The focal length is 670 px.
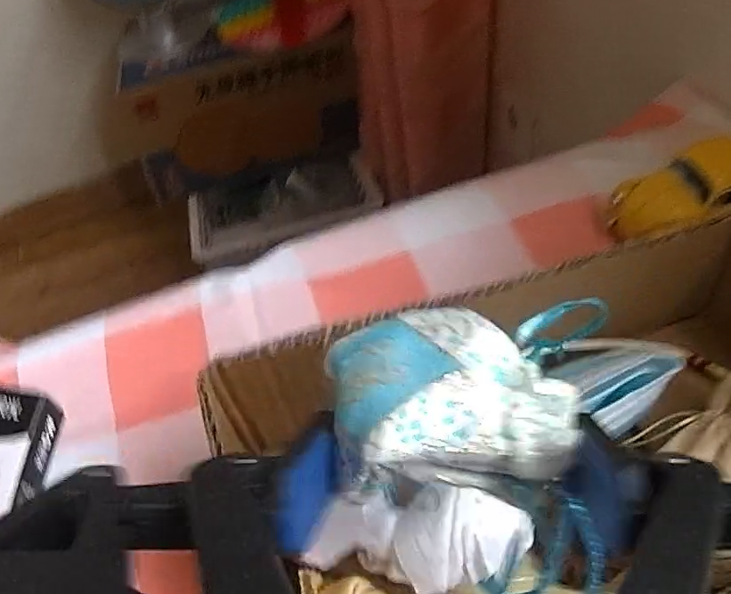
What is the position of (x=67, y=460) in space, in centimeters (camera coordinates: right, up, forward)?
(-14.5, -7.9, 29.0)

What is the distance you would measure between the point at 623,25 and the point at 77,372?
475mm

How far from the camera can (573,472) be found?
123 millimetres

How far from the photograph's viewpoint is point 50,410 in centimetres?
29.3

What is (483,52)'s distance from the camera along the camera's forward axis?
0.745 m

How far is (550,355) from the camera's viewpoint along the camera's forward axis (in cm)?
25.2

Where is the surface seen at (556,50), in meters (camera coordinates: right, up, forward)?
(0.186, 0.247, 0.612)

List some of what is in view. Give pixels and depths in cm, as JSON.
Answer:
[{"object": "cardboard box", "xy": [641, 278], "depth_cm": 25.1}, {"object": "ribbon", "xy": [556, 322], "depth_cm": 25.3}, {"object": "blue patterned pouch", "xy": [454, 402], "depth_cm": 13.0}]

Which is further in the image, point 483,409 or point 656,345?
point 656,345

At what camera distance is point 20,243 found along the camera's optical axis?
118.2 cm

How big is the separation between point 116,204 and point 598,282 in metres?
1.116

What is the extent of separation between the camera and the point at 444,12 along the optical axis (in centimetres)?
67.8

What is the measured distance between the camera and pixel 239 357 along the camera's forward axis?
0.226 meters

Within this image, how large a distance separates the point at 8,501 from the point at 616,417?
25.7 cm

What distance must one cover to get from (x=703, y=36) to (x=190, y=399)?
0.403m

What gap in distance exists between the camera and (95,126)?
1.080 metres

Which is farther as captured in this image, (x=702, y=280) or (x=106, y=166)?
(x=106, y=166)
